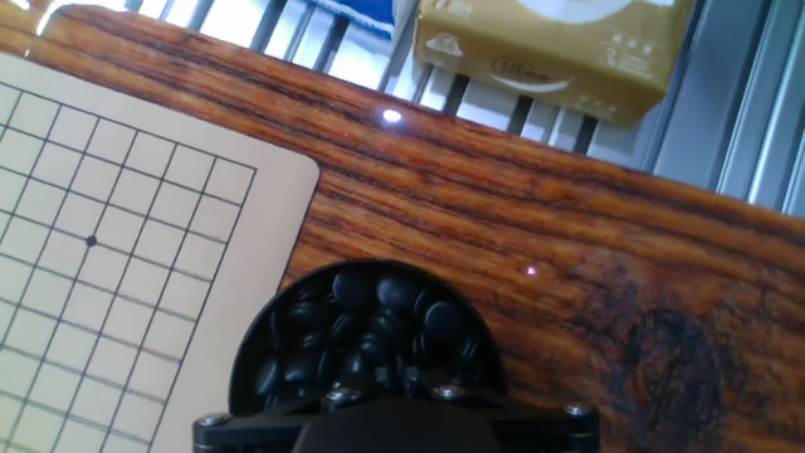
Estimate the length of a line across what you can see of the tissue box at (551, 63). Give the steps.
Physical size ≈ 12.5 cm
Edge pixels: (433, 63), (674, 63)
Size in pixels = 674 - 433 = 241 px
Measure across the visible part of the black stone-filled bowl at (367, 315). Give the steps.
Physical size ≈ 11.3 cm
Edge pixels: (241, 343), (483, 322)
Size in pixels = √((483 - 241)² + (343 - 322)²) = 243 px
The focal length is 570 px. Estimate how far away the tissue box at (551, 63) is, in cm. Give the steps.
Depth = focal length · physical size / size in pixels = 570 · 12.5 / 241 = 29.6 cm
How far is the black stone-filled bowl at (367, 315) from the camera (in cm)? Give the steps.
Depth = focal length · physical size / size in pixels = 570 · 11.3 / 243 = 26.5 cm
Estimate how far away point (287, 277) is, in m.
0.315
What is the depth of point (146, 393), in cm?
30.3
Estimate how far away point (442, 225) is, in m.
0.322
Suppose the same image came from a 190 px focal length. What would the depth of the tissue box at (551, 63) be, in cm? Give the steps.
Depth = focal length · physical size / size in pixels = 190 · 12.5 / 241 = 9.9 cm
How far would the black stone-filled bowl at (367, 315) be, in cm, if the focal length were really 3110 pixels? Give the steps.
Depth = focal length · physical size / size in pixels = 3110 · 11.3 / 243 = 144.6 cm
